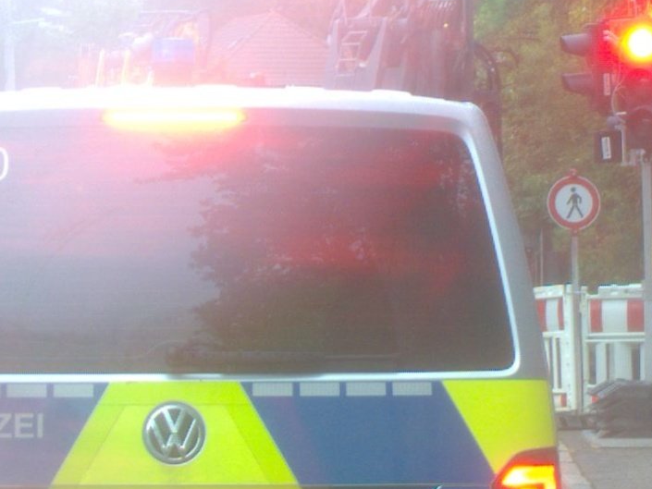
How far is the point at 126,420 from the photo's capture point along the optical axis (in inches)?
274

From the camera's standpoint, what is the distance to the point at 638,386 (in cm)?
2279

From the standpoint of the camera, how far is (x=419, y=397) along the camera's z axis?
7.01m

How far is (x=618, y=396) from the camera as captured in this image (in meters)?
22.7

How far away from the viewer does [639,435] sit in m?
22.4

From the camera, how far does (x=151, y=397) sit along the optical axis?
696 centimetres

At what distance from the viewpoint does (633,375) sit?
24565 millimetres

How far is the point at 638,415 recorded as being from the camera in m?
22.4
